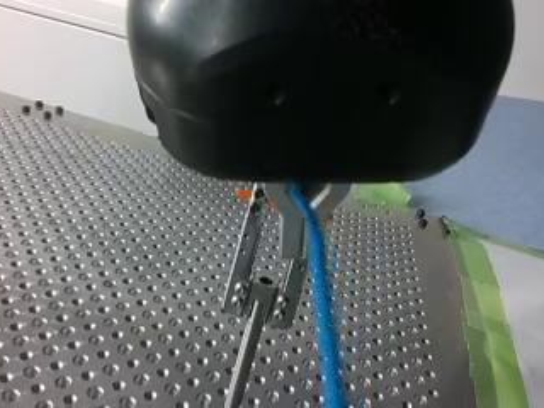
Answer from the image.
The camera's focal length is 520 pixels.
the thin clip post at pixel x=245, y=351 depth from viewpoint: 9 inches
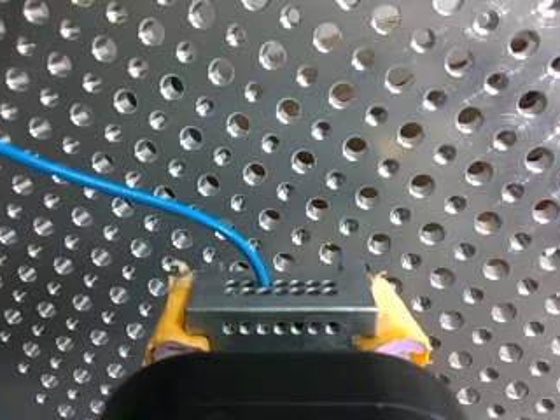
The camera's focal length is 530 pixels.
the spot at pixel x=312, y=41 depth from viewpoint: 7 inches
